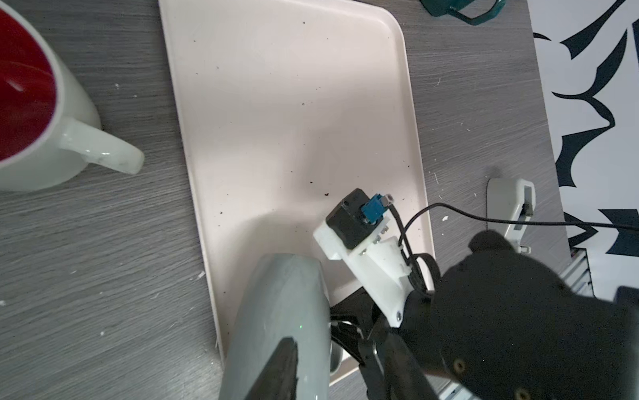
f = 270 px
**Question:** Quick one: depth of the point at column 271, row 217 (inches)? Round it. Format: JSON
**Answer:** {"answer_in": 10}

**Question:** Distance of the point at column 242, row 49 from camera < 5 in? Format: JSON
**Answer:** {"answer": false}

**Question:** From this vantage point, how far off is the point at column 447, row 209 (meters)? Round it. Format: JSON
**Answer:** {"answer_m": 0.38}

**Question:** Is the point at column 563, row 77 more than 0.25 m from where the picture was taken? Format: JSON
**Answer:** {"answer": true}

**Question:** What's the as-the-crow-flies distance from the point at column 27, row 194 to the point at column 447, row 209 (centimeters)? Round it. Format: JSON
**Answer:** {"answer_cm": 43}

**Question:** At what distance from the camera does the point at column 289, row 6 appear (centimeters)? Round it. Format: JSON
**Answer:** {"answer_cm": 28}

